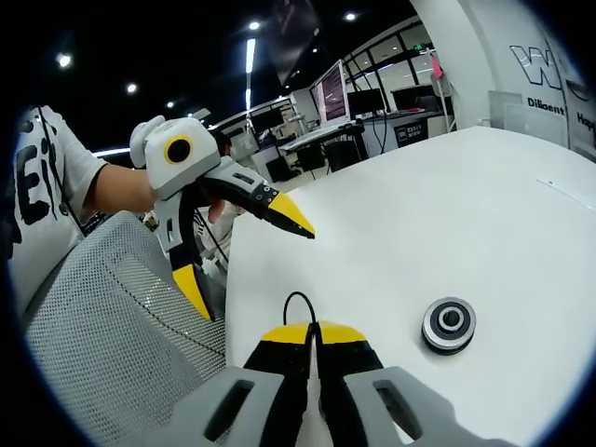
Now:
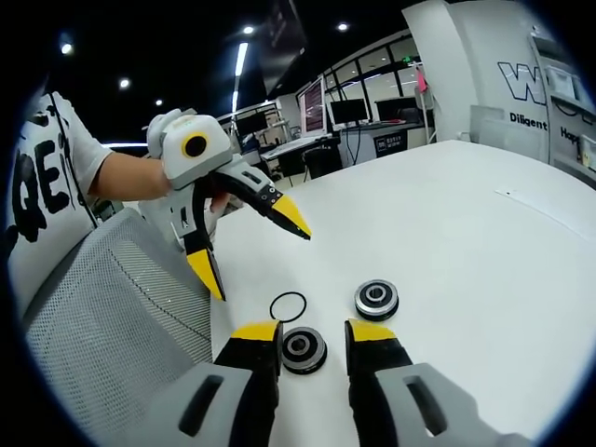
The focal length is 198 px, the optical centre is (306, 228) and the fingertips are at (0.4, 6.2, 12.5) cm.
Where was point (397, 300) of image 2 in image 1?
[472, 327]
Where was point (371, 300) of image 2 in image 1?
[444, 328]
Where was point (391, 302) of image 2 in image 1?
[468, 331]
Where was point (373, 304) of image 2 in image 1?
[447, 335]
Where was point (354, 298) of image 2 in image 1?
[421, 323]
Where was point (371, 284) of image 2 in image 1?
[444, 304]
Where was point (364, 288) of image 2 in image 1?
[436, 310]
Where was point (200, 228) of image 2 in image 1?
[187, 241]
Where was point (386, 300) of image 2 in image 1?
[463, 328]
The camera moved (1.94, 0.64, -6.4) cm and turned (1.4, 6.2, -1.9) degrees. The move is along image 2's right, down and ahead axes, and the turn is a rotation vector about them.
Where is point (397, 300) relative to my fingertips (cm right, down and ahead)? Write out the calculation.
In image 1: (472, 327)
Lens distortion: too large to triangulate
Depth ≈ 15.9 cm
Right of the camera ≈ 8.3 cm
Down from the camera ≈ 6.5 cm
From the fingertips = (right, down, depth) - fingertips = (8.3, 6.5, 15.9) - (0.4, 6.2, 12.5) = (7.9, 0.3, 3.4) cm
Would closing now pinch that exact spot? no
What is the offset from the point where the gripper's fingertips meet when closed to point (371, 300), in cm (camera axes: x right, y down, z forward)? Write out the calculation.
In image 1: (444, 328)
Lens distortion: too large to triangulate
Depth ≈ 16.3 cm
Right of the camera ≈ 5.8 cm
Down from the camera ≈ 6.4 cm
From the fingertips = (right, down, depth) - fingertips = (5.8, 6.4, 16.3) - (0.4, 6.2, 12.5) = (5.4, 0.2, 3.8) cm
Would closing now pinch that exact spot? no
